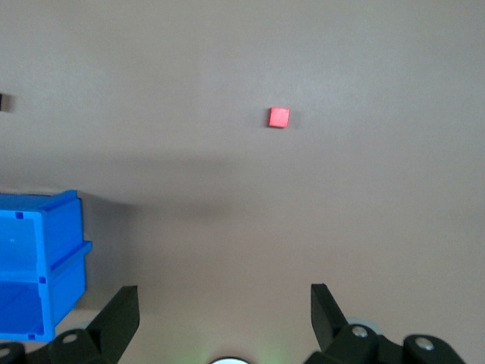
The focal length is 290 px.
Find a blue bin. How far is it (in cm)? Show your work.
Location: (44, 249)
Edges: (45, 196), (45, 340)
Size in pixels = 340 - 196 = 144 px
Actual size: about 26.0 cm
Distance = focal length * actual size / size in pixels = 290 * 26.0 / 144 = 52.4 cm
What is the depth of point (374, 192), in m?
0.605
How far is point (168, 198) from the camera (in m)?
0.620
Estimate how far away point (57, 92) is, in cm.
58.1
